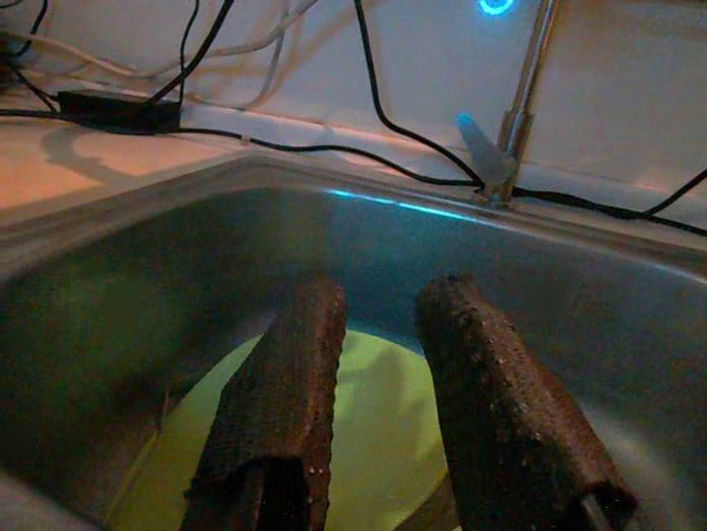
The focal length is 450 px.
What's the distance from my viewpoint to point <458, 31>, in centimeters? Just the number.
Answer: 42.1
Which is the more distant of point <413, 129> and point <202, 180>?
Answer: point <413, 129>
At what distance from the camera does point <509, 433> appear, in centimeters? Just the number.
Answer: 6.1
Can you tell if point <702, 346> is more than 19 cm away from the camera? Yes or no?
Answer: yes
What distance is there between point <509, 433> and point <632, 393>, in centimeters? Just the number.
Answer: 39.5
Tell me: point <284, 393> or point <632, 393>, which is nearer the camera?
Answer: point <284, 393>
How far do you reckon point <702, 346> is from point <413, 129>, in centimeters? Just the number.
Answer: 31.8
